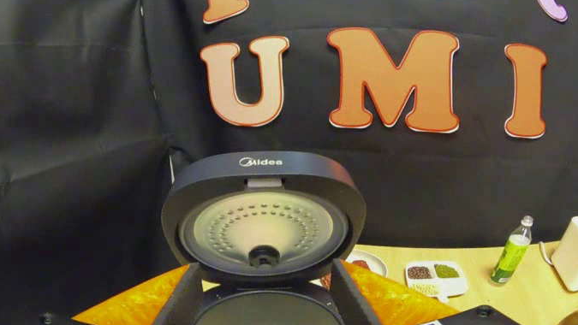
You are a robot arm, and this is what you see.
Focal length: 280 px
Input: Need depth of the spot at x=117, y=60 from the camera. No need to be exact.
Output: 30 inches
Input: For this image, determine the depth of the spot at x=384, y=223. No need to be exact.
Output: 32 inches
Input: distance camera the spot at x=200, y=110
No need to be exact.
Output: 40 inches
